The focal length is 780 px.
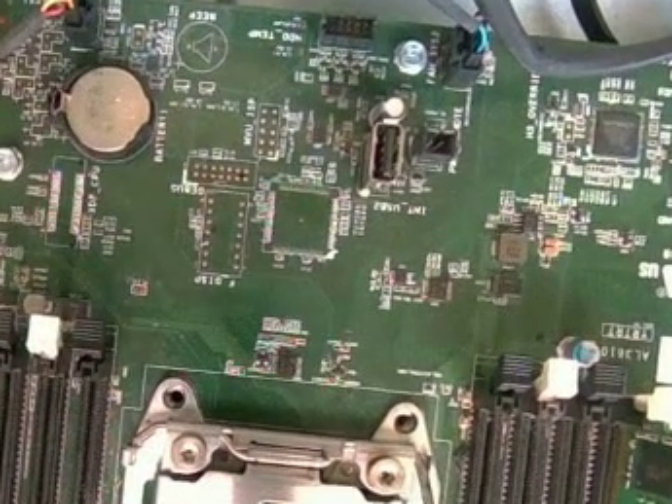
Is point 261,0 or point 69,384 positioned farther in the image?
point 261,0

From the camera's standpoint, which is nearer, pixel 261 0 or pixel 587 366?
pixel 587 366

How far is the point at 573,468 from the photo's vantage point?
187 mm

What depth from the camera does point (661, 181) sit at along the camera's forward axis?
20.3 cm

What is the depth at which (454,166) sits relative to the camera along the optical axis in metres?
0.196

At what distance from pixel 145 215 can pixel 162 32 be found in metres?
0.045

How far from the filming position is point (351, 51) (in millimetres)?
196

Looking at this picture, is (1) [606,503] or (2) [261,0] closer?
(1) [606,503]

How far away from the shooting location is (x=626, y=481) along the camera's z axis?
18.3cm

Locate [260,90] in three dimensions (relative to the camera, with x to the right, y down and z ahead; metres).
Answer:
(-0.019, -0.039, 0.192)

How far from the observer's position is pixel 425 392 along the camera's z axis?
189mm

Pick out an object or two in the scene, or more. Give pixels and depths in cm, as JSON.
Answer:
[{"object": "green motherboard", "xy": [287, 216], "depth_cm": 18.9}, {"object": "cpu cover", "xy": [269, 479], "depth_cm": 17.5}]

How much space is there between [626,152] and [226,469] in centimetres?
12.3

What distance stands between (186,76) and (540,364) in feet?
0.351

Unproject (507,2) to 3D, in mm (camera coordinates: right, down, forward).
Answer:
(34, -50, 169)

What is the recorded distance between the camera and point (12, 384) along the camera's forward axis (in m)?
0.171

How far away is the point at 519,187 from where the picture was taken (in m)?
0.198

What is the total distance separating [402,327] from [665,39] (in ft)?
0.297
